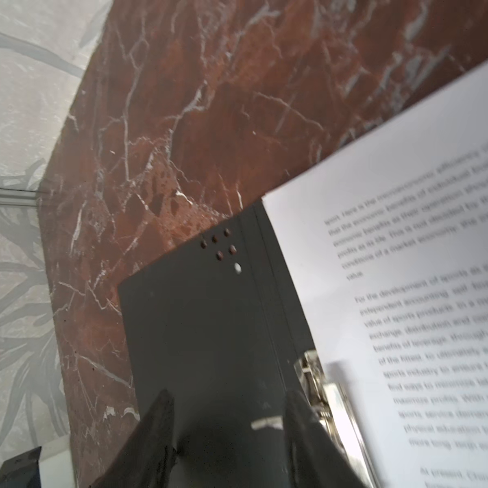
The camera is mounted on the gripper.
Prompt: How far in front of the end effector tip, along its axis, is the clip at <331, 393> in cm?
Response: 4.8 centimetres

Prompt: Before grasping the clip at <331, 393>, should you move the gripper right? (Y/N)
Response: Y

